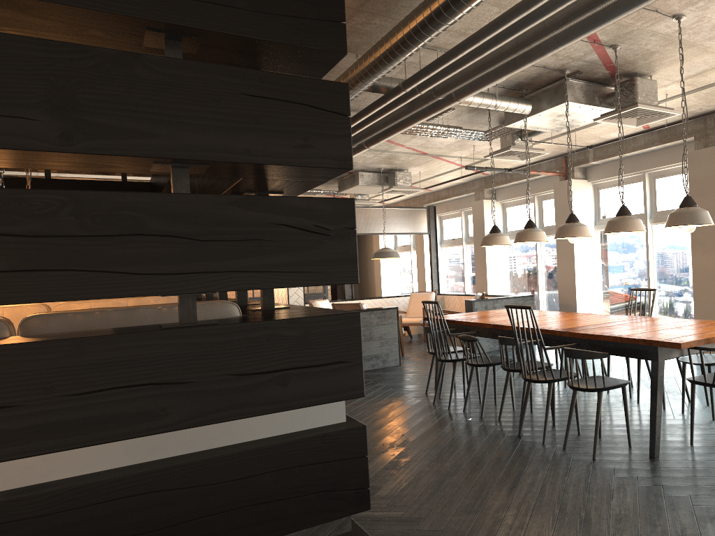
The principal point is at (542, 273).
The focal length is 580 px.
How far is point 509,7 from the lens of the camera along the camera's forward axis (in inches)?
157

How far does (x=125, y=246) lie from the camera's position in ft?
5.19

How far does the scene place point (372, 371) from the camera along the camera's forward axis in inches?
306

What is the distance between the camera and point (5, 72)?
56.8 inches

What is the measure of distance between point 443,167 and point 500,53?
6458 millimetres

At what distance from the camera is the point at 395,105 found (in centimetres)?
490

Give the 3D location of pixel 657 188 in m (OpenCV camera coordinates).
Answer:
(1.71, -1.26, 8.62)

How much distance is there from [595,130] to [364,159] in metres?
3.71

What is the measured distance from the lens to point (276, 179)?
2.07m

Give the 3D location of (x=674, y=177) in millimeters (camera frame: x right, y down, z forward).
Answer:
(1902, -1386, 8363)

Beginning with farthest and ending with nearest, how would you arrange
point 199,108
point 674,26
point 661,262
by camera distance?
point 661,262
point 674,26
point 199,108

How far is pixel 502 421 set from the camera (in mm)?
4979

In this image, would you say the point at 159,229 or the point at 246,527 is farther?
the point at 246,527

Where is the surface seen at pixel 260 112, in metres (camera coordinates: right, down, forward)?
(-0.87, -0.50, 1.79)

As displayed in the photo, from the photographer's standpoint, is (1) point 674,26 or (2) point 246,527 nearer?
(2) point 246,527

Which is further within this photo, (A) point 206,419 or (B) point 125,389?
(A) point 206,419

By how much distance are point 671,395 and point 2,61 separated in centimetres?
520

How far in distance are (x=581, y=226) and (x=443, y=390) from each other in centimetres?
249

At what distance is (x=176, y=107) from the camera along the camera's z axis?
1659 millimetres

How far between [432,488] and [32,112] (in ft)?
9.02

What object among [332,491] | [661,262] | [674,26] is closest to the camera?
[332,491]

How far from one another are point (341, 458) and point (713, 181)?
243 inches

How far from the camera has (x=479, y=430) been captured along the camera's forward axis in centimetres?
474
